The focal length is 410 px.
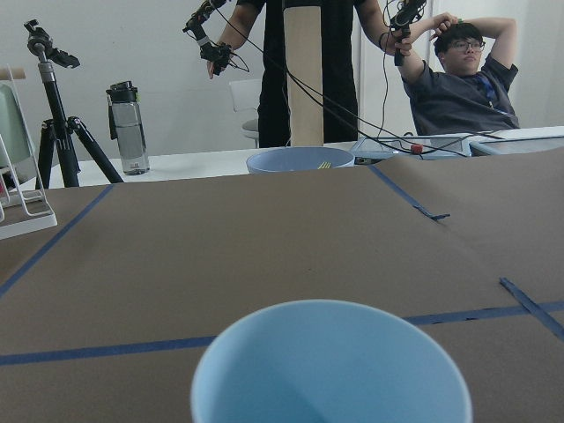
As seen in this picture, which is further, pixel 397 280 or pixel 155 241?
pixel 155 241

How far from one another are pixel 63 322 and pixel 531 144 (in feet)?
3.625

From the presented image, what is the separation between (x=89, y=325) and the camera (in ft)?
0.968

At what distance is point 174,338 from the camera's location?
10.87 inches

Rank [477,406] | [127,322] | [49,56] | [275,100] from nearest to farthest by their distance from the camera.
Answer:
[477,406] < [127,322] < [49,56] < [275,100]

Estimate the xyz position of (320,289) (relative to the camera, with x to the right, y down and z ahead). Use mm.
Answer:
(30, 59, 323)

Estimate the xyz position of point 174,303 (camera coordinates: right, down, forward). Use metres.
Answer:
(-0.083, 0.069, 0.316)

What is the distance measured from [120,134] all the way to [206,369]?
0.991 meters

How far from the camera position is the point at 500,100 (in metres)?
1.765

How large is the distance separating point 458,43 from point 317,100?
1.036 m

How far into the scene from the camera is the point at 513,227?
0.408 meters

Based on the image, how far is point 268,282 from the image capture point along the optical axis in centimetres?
33.7

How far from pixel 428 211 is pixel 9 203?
0.534 meters

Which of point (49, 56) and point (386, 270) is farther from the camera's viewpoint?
point (49, 56)

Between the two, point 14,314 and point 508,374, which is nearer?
point 508,374

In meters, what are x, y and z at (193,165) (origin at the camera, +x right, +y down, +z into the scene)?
(-0.252, -0.138, 1.161)

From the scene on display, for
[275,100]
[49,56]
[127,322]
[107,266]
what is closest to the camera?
[127,322]

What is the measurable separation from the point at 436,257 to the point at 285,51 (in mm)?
987

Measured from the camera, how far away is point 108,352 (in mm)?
266

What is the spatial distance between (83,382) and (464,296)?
0.263 meters

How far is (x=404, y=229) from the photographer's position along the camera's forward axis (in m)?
0.418

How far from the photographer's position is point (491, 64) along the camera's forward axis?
6.183 feet

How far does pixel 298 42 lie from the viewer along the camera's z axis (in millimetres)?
1138
